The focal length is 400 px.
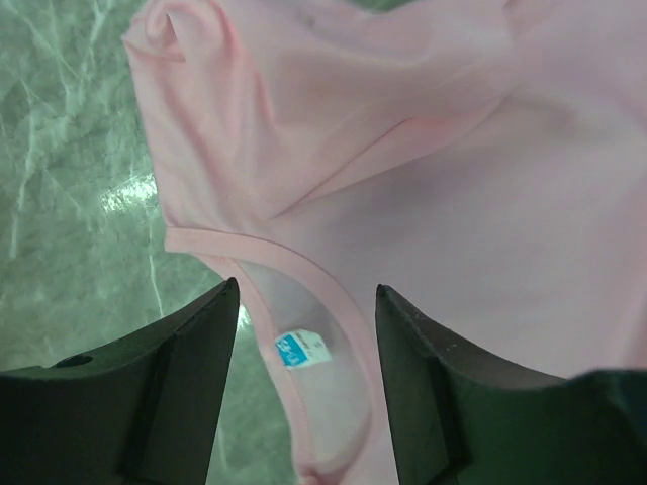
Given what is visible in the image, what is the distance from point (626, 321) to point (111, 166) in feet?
1.047

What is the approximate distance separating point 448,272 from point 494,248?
0.030 m

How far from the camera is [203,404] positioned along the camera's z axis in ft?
0.356

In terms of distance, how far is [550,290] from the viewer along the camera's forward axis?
0.238m

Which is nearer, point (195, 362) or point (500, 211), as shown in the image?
point (195, 362)

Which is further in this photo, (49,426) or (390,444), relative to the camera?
(390,444)

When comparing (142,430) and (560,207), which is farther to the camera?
(560,207)

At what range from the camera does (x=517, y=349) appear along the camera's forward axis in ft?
0.808

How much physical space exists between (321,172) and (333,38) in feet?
0.224

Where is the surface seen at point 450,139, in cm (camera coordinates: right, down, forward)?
(7.0, -5.8, 21.6)

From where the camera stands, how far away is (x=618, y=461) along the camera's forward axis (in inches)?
1.29

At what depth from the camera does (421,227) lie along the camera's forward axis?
8.92 inches

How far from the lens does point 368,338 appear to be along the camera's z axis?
24.2cm

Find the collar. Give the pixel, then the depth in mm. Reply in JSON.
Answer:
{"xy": [303, 278], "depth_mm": 231}

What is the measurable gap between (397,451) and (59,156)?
0.219 metres

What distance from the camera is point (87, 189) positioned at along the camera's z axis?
0.707ft

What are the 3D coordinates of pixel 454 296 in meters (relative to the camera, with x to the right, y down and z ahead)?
(0.079, 0.031, 0.237)

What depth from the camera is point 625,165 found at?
0.728 ft
